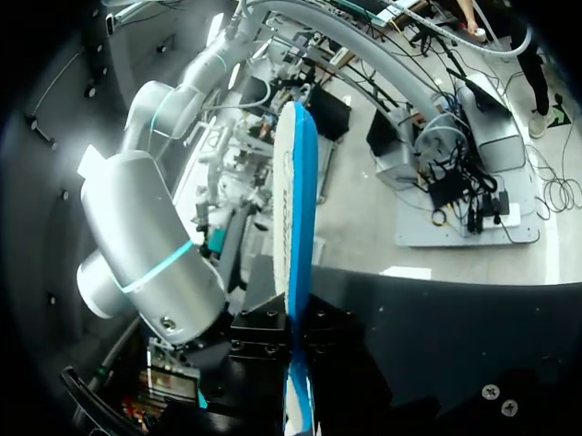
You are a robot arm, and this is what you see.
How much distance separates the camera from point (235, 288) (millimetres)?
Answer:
1357
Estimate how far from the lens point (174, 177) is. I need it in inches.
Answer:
178.2
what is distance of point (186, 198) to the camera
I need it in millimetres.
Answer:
4463
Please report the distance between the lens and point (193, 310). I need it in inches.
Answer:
5.7
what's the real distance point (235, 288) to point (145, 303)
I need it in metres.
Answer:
1.342
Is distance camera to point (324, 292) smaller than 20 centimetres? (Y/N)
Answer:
N.
